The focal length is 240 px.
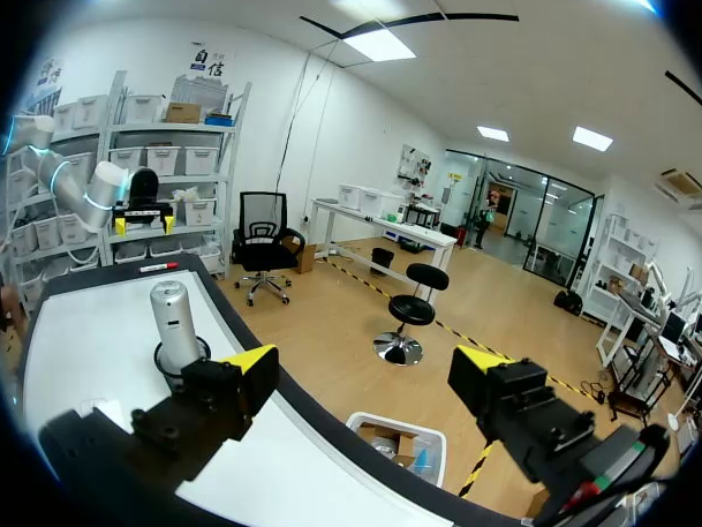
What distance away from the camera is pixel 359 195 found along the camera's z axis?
2288mm

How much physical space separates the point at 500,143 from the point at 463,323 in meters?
4.521

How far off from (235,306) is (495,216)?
573.3 centimetres

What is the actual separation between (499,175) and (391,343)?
5354mm

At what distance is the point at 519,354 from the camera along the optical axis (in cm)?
173.1

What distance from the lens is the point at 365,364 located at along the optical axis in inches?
59.41

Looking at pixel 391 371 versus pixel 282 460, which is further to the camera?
pixel 391 371

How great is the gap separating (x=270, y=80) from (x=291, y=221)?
179.3 centimetres

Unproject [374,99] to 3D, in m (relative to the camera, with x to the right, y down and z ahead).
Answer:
(0.341, -2.590, 3.204)

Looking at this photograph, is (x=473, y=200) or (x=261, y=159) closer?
(x=261, y=159)

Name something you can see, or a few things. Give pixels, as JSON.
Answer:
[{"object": "probe", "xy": [176, 314]}]

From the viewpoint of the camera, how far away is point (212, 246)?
2.065 meters

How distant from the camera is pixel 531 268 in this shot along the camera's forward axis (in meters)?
4.653

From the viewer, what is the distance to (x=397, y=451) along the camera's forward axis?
2.260 ft

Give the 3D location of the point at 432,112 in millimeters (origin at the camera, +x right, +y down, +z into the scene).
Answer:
(1549, -2913, 3830)

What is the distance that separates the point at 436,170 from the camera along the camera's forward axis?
212.70 inches

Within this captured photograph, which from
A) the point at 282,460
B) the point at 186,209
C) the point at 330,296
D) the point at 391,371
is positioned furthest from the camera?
the point at 330,296

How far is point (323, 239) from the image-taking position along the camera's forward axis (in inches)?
135.33
